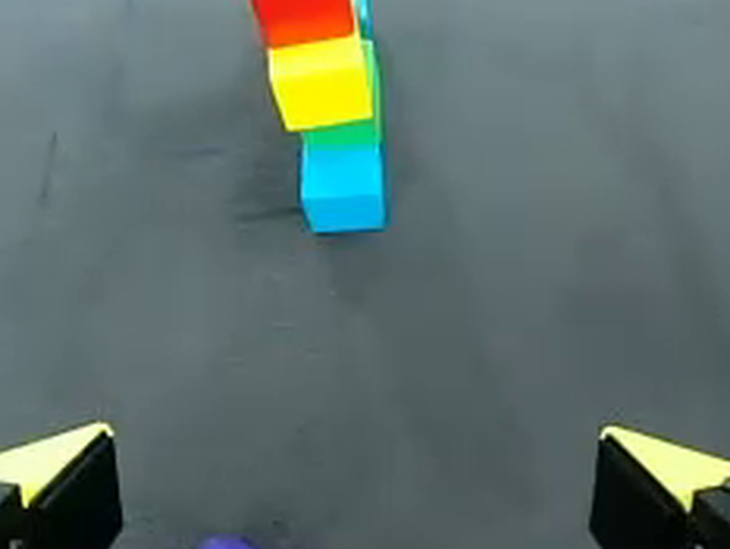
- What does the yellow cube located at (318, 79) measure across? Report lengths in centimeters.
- About 3.0cm across.
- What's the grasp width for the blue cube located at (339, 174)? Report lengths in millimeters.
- About 31mm, judging by the image.
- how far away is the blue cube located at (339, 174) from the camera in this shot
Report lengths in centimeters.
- The depth is 25.5cm.
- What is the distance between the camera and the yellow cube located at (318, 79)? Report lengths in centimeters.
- Estimated at 21.0cm.
